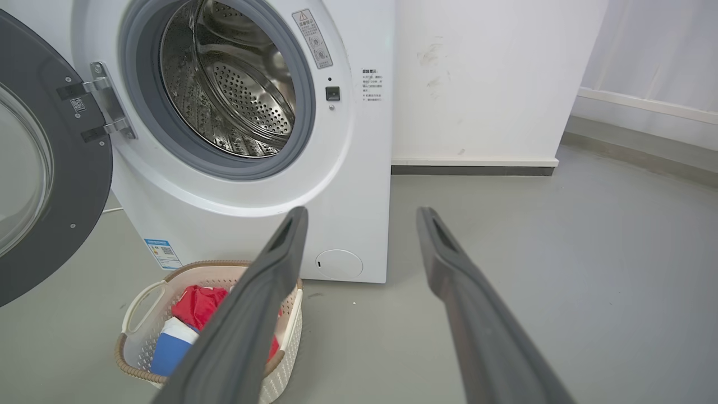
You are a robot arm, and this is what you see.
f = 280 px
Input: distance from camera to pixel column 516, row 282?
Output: 707 millimetres.
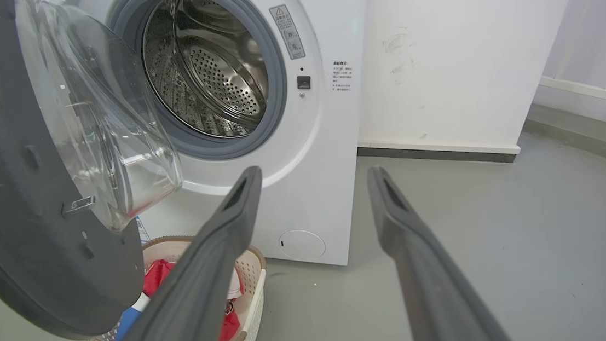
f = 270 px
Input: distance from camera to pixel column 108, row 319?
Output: 250 millimetres.
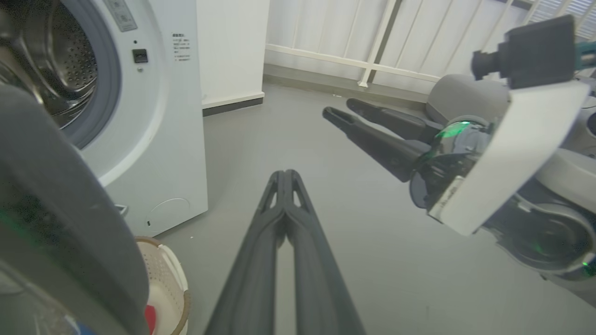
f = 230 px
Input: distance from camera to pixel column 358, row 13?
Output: 1644 millimetres.
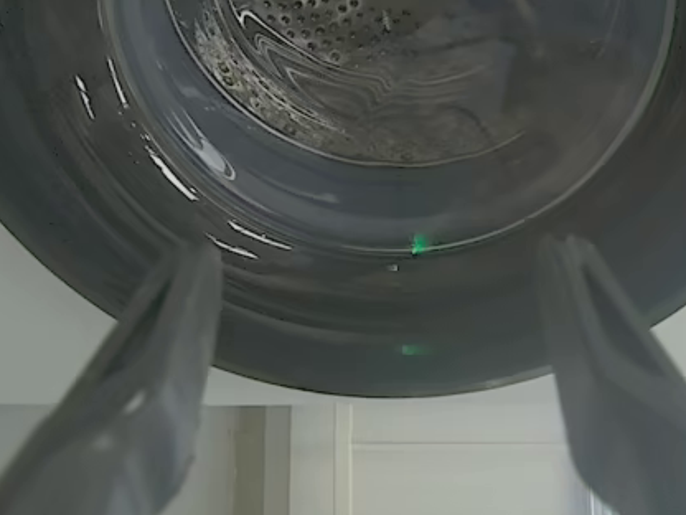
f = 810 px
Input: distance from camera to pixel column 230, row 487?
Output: 1952 millimetres.
